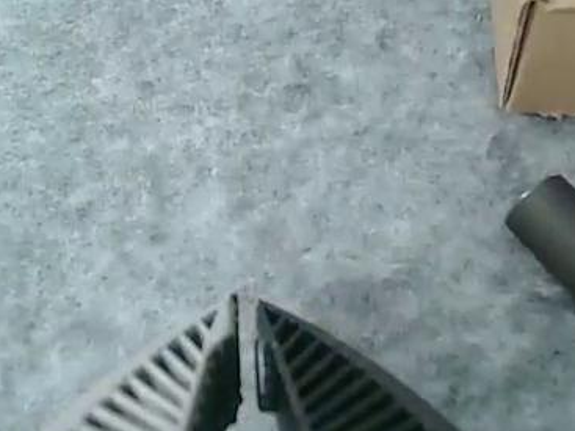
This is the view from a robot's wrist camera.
Looking at point x=132, y=91 and point x=245, y=409, the one further back is point x=132, y=91.
Depth comparison of point x=491, y=290 and point x=165, y=387: the farther is point x=491, y=290.
Measured from the camera, point x=423, y=99 is 185 mm away.
Point x=151, y=129 sits 196 mm from the camera.
The z-distance from the camera to point x=544, y=154 is 176 mm.
The distance separating point x=165, y=387 and point x=132, y=91 is roughly 120 mm.
